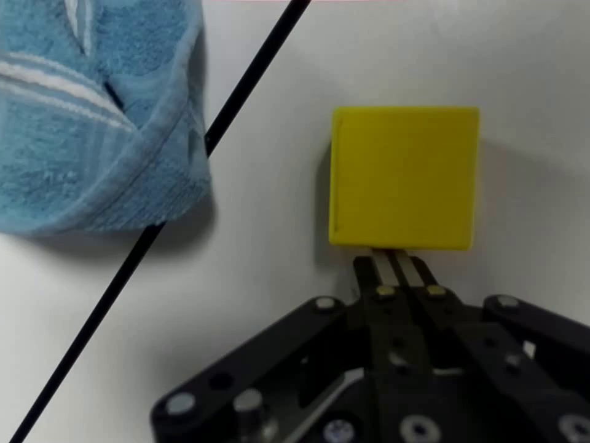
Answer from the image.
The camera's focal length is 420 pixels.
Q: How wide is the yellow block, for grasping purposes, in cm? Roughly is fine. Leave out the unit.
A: 5
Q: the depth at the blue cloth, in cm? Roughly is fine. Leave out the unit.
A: 14
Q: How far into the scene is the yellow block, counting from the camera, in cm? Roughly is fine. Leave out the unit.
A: 15
